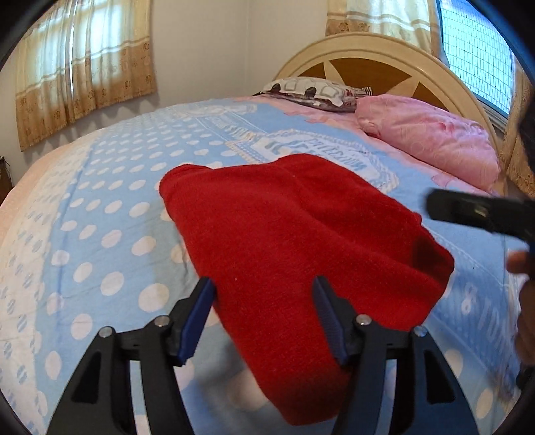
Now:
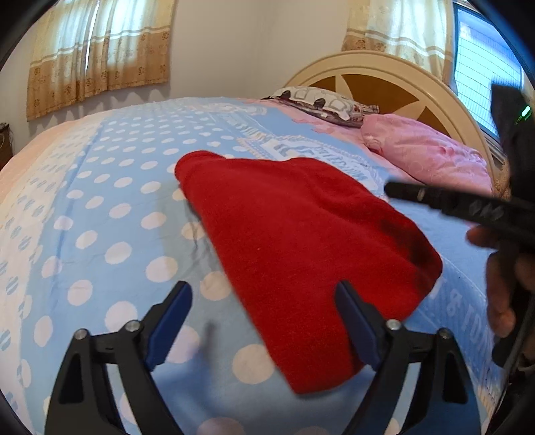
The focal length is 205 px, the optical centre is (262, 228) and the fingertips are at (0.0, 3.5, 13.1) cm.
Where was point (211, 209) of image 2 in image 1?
[193, 232]
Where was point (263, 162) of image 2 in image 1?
[247, 168]
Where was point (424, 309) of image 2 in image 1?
[437, 311]
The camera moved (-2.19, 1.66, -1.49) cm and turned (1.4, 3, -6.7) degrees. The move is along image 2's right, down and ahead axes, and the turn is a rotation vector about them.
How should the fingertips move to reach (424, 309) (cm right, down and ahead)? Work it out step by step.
Match in image 1: (437, 311)
Lens distortion: too large to triangulate
Depth: about 15.6 cm
Right of the camera: about 17.4 cm
Down from the camera: about 8.7 cm
Offset = (right, down, depth) - fingertips = (17.4, 8.7, 15.6) - (0.0, 3.5, 13.1) = (17.4, 5.2, 2.5) cm
Between the fingers? no
